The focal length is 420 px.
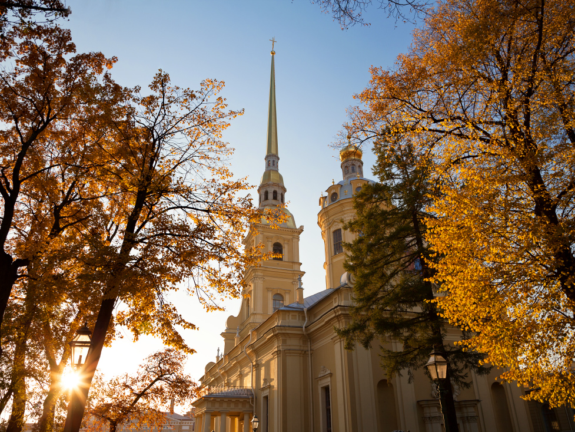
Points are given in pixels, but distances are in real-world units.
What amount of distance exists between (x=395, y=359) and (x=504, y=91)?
837cm

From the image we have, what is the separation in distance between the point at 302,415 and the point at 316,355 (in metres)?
3.05

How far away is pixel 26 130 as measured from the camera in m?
9.90

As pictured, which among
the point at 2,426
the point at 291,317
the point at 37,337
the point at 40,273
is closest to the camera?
the point at 40,273

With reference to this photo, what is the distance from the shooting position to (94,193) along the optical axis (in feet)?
36.7

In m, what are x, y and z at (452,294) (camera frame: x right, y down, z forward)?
(3.49, 1.67, 8.84)

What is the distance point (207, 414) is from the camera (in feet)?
82.1

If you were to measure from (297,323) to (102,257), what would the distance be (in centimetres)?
1660

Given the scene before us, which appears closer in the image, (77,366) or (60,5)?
(60,5)

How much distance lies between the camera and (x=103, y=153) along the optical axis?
33.5 feet

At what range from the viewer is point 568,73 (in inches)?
344

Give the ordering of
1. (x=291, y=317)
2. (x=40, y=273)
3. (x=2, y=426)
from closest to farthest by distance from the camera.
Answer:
(x=40, y=273), (x=2, y=426), (x=291, y=317)

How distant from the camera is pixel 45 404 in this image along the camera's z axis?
12.8m

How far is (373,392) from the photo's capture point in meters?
18.6

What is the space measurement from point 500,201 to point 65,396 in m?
14.7

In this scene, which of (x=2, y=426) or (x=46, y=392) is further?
(x=2, y=426)

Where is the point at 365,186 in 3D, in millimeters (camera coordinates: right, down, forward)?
(2804, -1050, 15024)

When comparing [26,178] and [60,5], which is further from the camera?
[26,178]

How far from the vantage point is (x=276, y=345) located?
2337 cm

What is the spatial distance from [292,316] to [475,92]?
17033 millimetres

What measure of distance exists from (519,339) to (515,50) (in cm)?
660

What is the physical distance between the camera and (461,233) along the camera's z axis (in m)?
8.44

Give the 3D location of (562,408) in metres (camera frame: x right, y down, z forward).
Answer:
(15.53, 10.88, 23.40)
